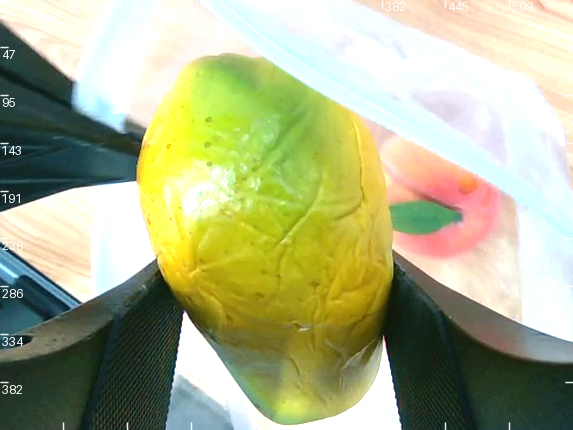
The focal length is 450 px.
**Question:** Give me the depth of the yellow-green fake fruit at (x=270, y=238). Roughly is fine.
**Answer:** 4in.

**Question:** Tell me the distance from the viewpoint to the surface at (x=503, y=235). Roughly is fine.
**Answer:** 12in.

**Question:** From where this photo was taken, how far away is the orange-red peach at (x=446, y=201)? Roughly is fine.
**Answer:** 12in.

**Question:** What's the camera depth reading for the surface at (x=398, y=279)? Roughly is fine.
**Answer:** 5in.

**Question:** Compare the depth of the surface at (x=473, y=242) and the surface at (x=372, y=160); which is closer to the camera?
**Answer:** The surface at (x=372, y=160).

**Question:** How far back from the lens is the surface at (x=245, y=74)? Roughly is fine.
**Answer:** 4in.

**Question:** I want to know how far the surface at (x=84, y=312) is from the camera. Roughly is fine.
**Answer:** 4in.

